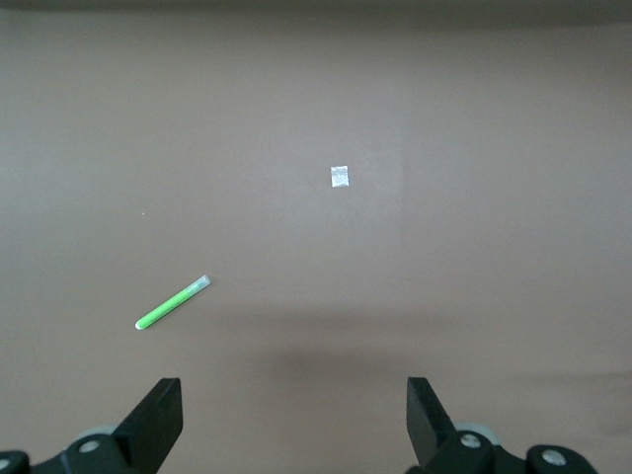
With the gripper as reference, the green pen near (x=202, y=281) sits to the left.
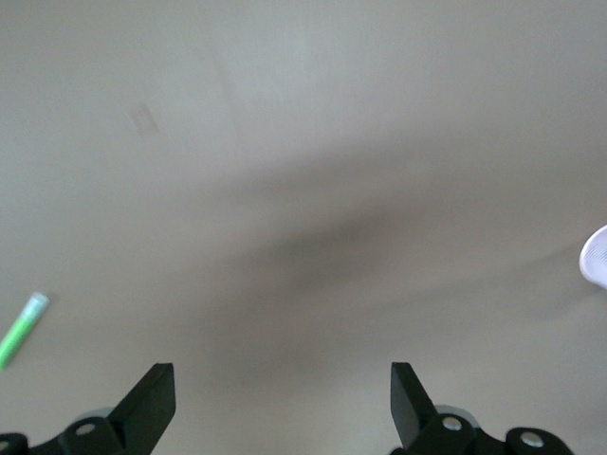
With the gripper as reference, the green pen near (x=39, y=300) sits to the left.
